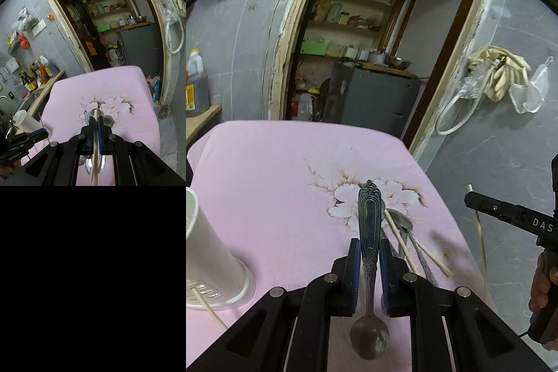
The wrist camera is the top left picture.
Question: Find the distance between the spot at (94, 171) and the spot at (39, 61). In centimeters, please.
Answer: I get 101.3 centimeters.

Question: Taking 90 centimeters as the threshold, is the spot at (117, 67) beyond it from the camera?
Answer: no

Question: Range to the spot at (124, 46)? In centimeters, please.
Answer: Roughly 83.8 centimeters.

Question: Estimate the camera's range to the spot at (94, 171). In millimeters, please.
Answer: Approximately 78 millimeters.

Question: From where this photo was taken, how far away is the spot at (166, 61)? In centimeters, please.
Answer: I'd say 52.1 centimeters.

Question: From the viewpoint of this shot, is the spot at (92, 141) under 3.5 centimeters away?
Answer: no

